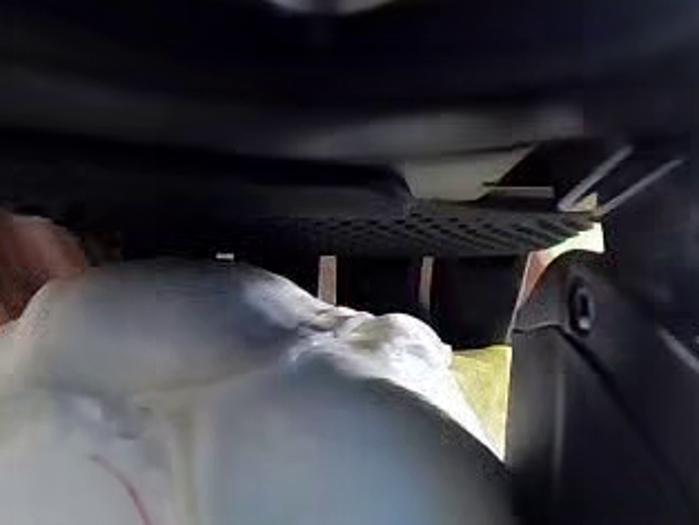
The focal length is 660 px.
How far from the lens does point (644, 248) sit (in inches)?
2.28

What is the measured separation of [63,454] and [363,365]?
1.31 inches

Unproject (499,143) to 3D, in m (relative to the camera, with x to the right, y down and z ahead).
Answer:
(0.012, -0.009, 0.054)

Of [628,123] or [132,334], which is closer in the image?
[628,123]

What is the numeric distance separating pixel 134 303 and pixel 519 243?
4.6cm

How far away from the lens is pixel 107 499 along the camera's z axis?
6.3 cm

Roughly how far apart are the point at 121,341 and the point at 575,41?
5.3 centimetres

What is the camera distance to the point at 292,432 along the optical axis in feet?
0.217

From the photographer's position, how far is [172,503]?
62 millimetres

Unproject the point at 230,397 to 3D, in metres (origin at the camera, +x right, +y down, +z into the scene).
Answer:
(-0.013, 0.014, 0.068)

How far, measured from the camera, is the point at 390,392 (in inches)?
2.84

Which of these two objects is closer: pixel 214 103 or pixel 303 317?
pixel 214 103

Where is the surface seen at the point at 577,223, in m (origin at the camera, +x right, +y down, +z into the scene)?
(0.023, -0.004, 0.070)

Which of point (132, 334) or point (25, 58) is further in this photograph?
point (132, 334)

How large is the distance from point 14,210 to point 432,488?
0.171 feet

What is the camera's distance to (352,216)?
70 mm

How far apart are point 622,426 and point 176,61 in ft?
0.147

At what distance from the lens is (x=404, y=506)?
0.211ft

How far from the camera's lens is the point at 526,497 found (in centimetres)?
6.8

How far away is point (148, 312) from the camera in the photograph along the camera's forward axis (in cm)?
7.6
